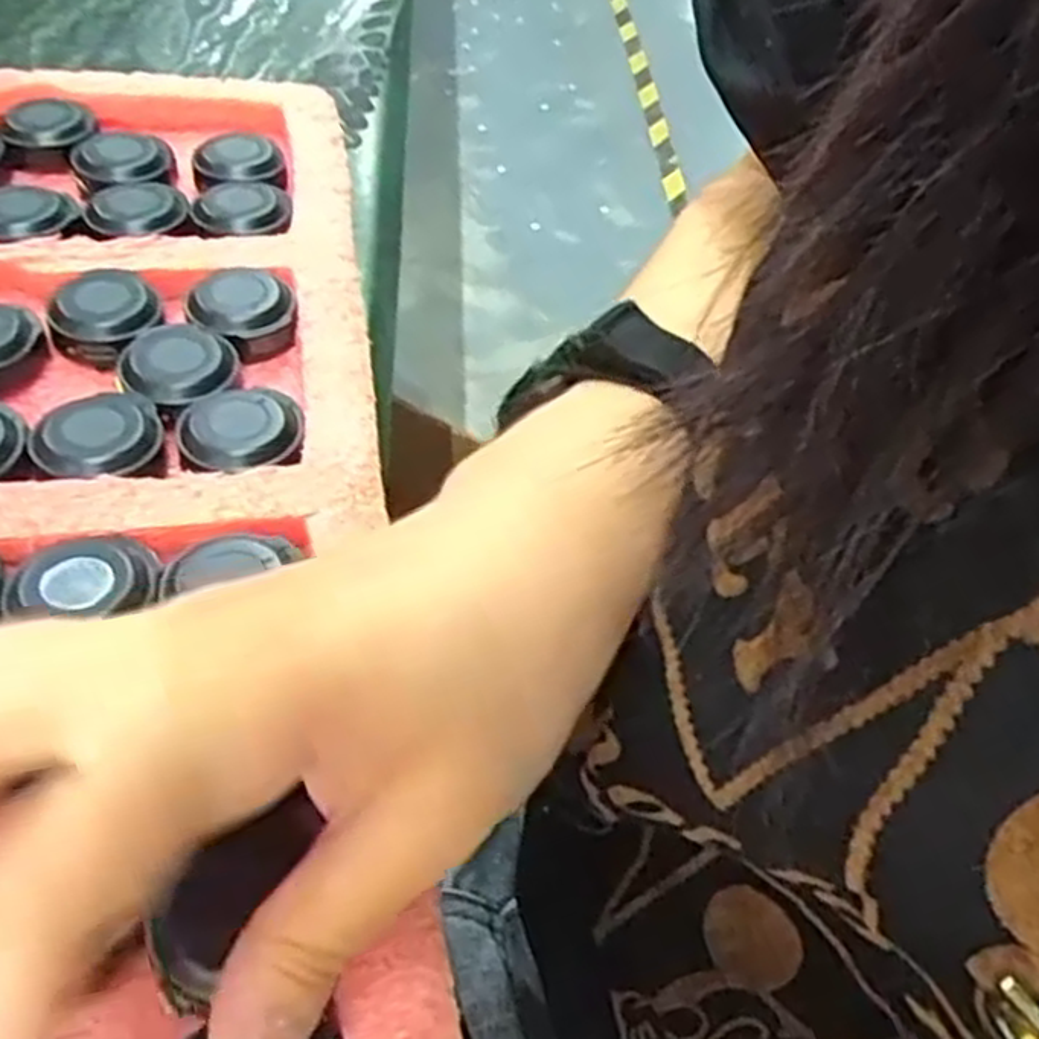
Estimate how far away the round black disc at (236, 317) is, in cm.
28.4
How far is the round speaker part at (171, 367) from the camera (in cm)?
26.5
